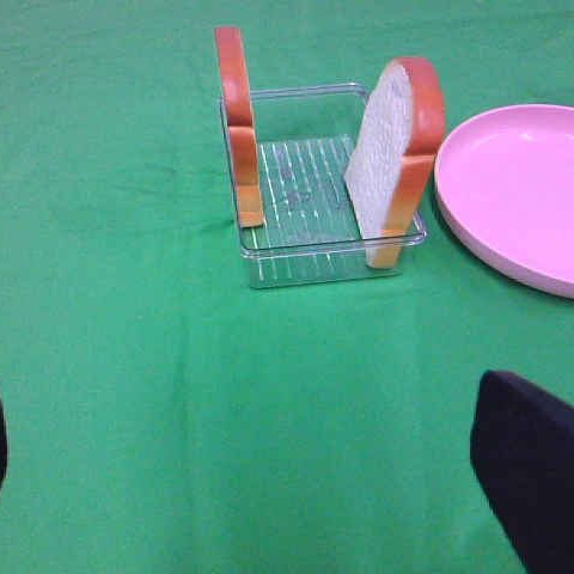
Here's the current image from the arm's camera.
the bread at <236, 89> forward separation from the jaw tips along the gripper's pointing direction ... 31.7 cm.
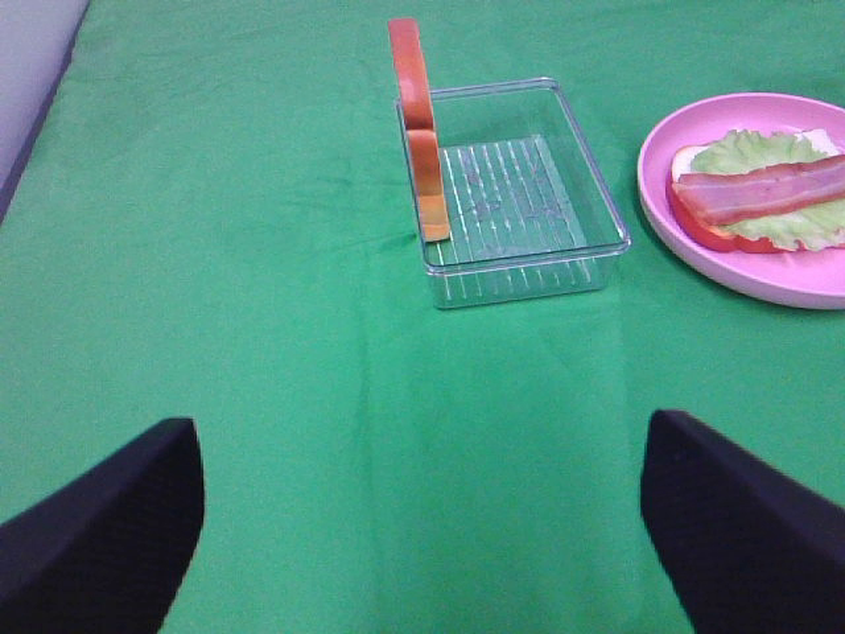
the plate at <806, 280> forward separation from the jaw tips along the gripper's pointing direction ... 30.8 cm.
